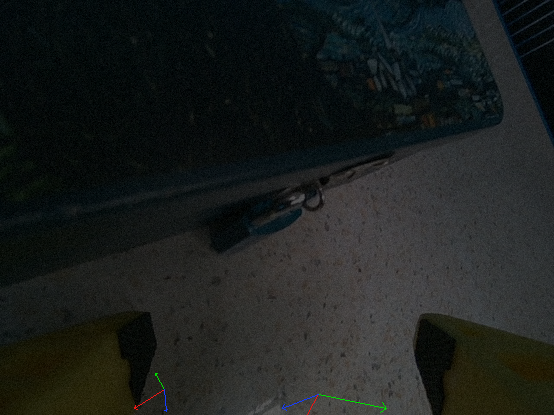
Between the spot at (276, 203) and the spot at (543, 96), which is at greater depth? The spot at (543, 96).
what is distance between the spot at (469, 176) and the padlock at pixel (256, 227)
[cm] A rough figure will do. About 24 centimeters.
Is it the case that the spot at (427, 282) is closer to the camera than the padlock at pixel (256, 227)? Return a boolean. False
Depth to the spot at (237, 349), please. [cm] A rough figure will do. About 12 centimeters.
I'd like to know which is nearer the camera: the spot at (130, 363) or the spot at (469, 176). The spot at (130, 363).
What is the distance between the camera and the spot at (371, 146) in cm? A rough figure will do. About 7 centimeters.
